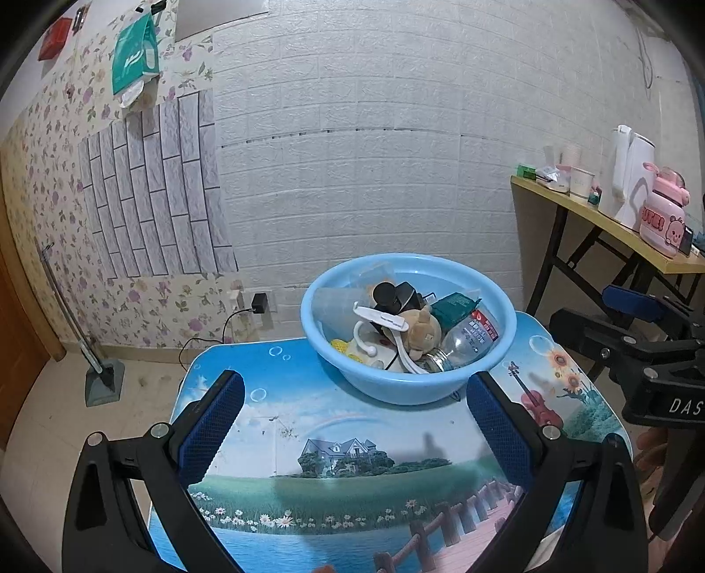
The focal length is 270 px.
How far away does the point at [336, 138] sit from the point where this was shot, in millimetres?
Around 629 millimetres.

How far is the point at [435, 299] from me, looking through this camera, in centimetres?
About 39.0 centimetres.

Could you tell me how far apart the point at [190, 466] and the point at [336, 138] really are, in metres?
Roughly 0.738 metres.

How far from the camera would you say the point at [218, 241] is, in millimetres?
Depth: 763 millimetres.

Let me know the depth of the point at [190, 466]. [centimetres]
That's 5.7 centimetres.

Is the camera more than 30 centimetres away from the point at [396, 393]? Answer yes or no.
no

